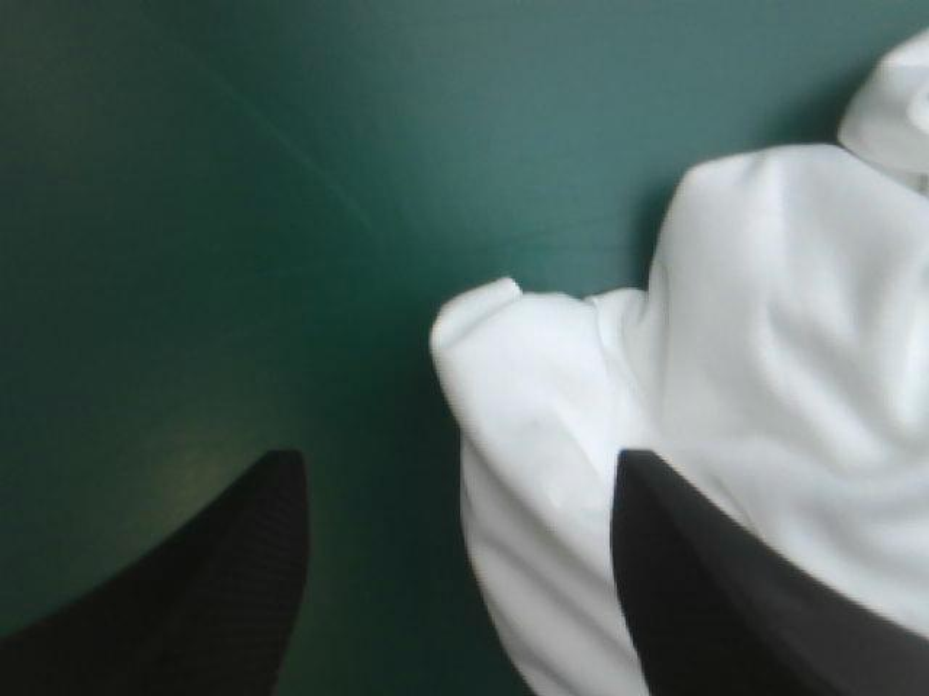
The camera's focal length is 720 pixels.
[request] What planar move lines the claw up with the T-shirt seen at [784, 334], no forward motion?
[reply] 2.8 inches right; 0.4 inches up
